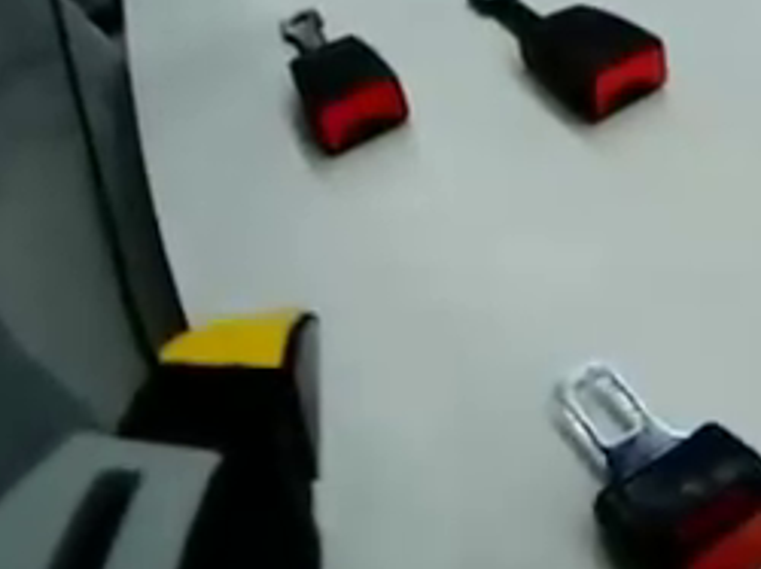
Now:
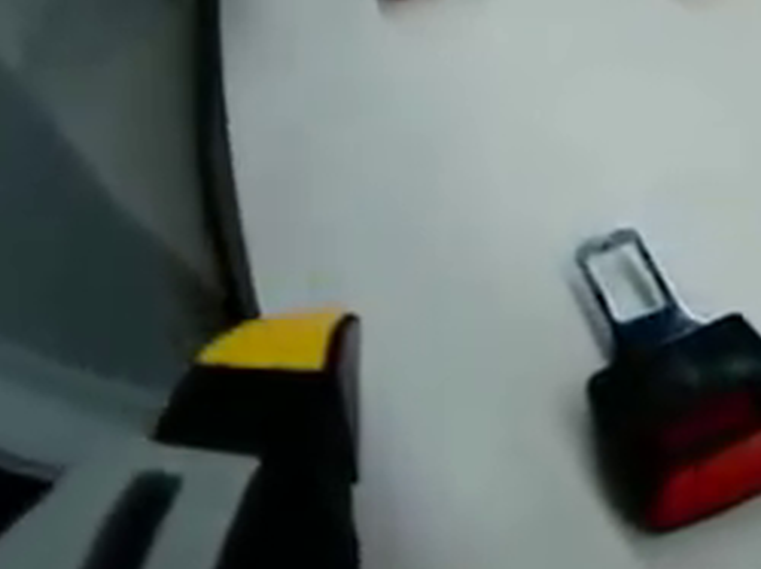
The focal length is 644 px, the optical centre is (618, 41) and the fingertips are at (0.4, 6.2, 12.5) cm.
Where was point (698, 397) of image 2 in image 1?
[698, 493]
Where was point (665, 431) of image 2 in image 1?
[677, 525]
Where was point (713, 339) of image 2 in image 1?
[697, 446]
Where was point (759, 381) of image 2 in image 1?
[747, 473]
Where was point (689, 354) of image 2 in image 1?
[679, 462]
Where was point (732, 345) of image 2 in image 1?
[714, 448]
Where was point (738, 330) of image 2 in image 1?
[716, 435]
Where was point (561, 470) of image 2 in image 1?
out of view
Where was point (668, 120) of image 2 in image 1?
[609, 260]
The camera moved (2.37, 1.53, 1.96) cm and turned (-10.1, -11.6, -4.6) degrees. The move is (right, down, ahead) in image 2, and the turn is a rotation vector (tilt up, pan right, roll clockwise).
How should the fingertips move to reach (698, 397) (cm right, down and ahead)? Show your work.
Same point in image 1: (698, 493)
Lens distortion: large, but it mostly cancels out here
Without the rotation = (698, 493) rotated by (10.1, 11.6, 4.6) degrees = (790, 364)
Shift in x = 790 − 698 = 92 px
Pixels from centre = 790 − 618 = 172 px
Depth = (focal length × move right − pixels from centre × move ahead) ÷ shift = (644 × 2.37 − 172 × 1.96) ÷ 92 = (1526.28 − 337.12) ÷ 92 = 1189.16 ÷ 92 = 12.9 cm
Right of the camera ≈ 1.8 cm
Down from the camera ≈ 8.0 cm
Offset = (right, down, depth) − fingertips = (1.8, 8.0, 12.9) − (0.4, 6.2, 12.5) = (1.4, 1.8, 0.4) cm
If I closed now, would that point be between the fingertips? no
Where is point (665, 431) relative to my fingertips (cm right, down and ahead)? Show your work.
Same point in image 1: (677, 525)
Lens distortion: large, but it mostly cancels out here
Without the rotation = (677, 525) rotated by (10.1, 11.6, 4.6) degrees = (767, 386)
Shift in x = 767 − 665 = 102 px
Pixels from centre = 767 − 618 = 149 px
Depth = (focal length × move right − pixels from centre × move ahead) ÷ shift = (644 × 2.37 − 149 × 1.96) ÷ 102 = (1526.28 − 292.04) ÷ 102 = 1234.24 ÷ 102 = 12.1 cm
Right of the camera ≈ 1.0 cm
Down from the camera ≈ 8.4 cm
Offset = (right, down, depth) − fingertips = (1.0, 8.4, 12.1) − (0.4, 6.2, 12.5) = (0.6, 2.2, -0.4) cm
If I closed now, would that point be between the fingertips? no
